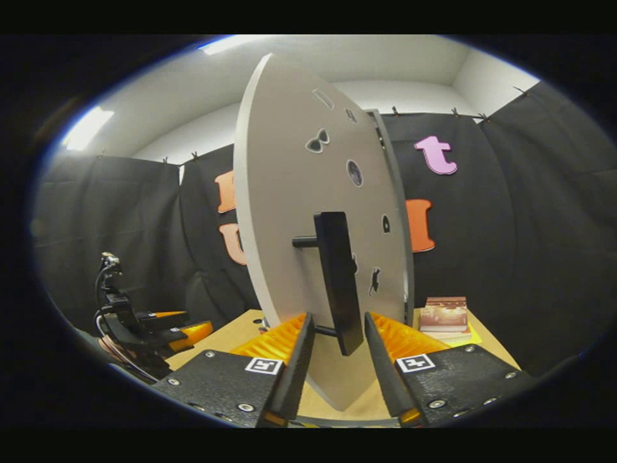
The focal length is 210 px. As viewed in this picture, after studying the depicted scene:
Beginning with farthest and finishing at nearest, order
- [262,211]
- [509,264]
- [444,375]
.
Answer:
[509,264], [262,211], [444,375]

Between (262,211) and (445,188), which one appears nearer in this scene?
(262,211)

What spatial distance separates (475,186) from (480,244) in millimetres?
359

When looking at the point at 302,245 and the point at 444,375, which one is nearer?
the point at 444,375

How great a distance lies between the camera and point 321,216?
12.5cm

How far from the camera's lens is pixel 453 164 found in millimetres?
849

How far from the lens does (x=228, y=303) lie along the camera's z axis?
3.564 ft

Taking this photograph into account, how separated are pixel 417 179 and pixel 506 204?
1.915 ft

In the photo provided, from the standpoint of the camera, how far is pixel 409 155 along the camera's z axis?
917 millimetres

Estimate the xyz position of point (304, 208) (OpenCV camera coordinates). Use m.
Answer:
(-0.004, -0.021, 0.164)

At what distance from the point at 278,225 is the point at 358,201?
5.61 inches

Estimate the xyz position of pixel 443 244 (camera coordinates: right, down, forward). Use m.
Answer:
(0.688, 0.074, 0.881)

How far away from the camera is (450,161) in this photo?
2.802 ft

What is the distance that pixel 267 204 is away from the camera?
134 mm

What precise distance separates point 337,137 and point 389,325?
24.1 cm

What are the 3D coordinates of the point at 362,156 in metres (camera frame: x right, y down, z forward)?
(0.082, -0.134, 0.292)

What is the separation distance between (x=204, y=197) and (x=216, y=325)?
34.72 inches

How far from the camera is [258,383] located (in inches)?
2.05

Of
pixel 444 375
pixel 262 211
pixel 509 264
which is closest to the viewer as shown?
pixel 444 375

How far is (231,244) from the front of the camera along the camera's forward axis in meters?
1.059

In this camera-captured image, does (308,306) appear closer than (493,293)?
Yes

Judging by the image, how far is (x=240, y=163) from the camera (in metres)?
0.125

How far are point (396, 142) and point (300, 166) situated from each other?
3.281ft
